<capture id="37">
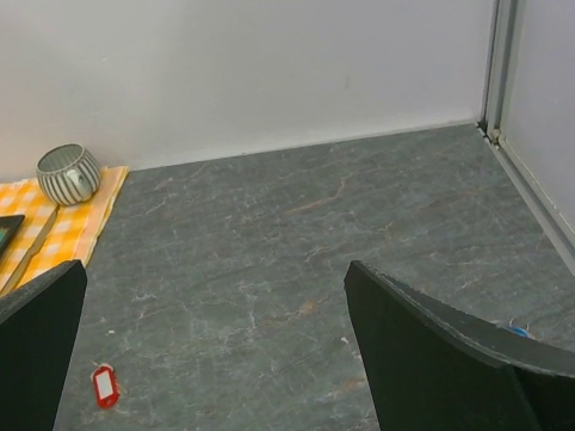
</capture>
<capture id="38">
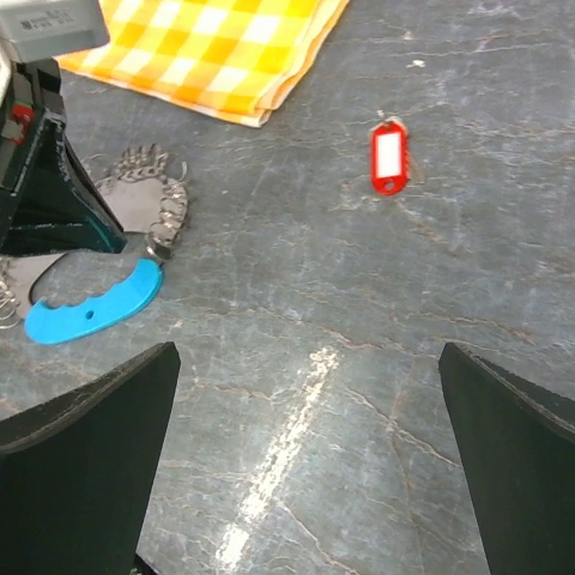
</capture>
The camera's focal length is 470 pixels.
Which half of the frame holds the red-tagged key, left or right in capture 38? right
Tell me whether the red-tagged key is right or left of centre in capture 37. left
